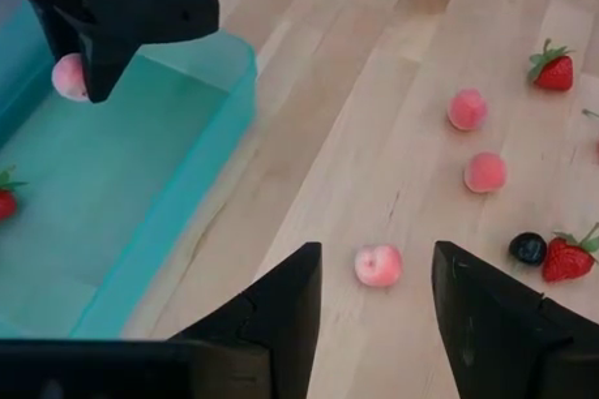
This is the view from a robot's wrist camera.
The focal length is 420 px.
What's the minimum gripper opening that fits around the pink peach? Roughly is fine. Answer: 3 cm
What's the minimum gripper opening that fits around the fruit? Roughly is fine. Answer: 2 cm
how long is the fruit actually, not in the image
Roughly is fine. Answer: 3 cm
